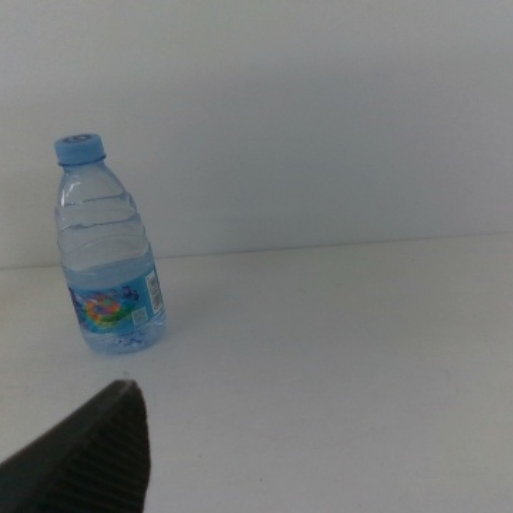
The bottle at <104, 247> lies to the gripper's left.
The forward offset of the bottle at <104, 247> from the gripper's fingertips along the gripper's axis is 14 in.
